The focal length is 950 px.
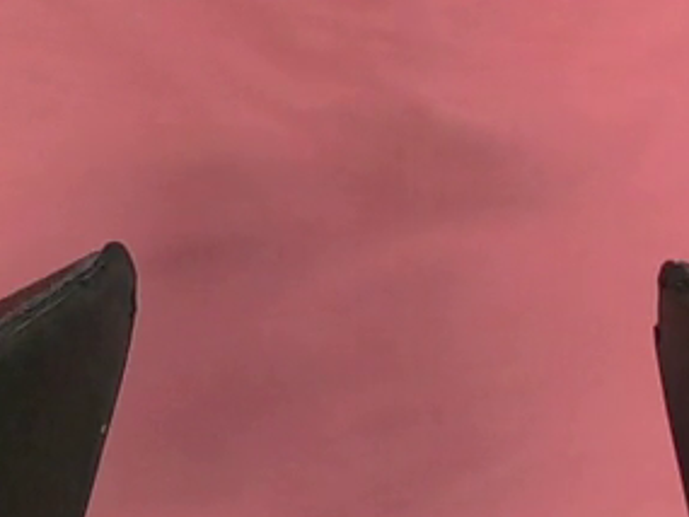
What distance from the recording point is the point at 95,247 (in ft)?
0.827

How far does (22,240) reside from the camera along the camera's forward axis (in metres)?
0.246

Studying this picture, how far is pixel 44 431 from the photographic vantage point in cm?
12.2

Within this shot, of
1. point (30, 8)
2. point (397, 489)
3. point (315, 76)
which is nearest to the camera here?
point (30, 8)

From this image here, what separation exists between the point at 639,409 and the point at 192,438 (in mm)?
148

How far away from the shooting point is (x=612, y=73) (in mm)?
299

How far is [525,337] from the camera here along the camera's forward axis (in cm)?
29.7

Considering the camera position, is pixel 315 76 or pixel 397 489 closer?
pixel 315 76

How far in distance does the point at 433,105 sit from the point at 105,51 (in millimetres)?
95

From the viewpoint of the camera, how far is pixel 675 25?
306 millimetres

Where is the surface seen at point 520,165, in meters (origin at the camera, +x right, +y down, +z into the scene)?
(0.055, -0.029, 0.291)

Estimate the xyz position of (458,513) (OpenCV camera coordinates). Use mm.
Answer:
(35, 77, 295)

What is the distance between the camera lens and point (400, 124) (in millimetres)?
277

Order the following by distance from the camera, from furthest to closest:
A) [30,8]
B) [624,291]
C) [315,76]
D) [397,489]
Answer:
[624,291] → [397,489] → [315,76] → [30,8]

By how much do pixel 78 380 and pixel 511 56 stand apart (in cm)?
19.4

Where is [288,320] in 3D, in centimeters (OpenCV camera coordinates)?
(-1.5, 1.7, 27.1)

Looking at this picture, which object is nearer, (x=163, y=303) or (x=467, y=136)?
(x=163, y=303)

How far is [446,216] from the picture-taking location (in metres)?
0.284

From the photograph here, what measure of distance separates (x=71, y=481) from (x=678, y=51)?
25.0 cm

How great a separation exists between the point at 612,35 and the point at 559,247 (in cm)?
7.2

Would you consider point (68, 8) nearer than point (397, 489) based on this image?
Yes

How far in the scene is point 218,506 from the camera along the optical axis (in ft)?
0.885

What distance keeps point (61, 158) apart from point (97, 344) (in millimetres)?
120
